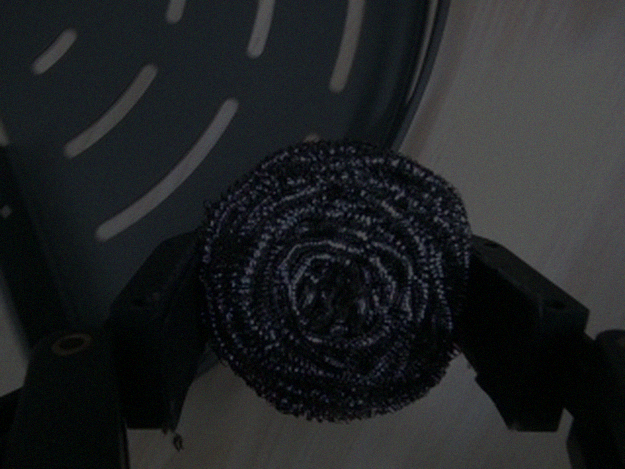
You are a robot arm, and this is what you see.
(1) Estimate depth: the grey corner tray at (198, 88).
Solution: 19.0 cm
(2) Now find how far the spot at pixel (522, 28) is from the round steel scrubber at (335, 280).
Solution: 17.6 cm
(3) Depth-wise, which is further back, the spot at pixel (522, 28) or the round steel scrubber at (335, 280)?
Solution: The spot at pixel (522, 28)
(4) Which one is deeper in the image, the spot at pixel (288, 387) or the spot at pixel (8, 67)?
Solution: The spot at pixel (8, 67)
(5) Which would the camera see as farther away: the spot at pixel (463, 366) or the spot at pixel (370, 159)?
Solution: The spot at pixel (463, 366)
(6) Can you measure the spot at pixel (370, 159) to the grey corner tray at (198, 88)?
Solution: 13.4 cm
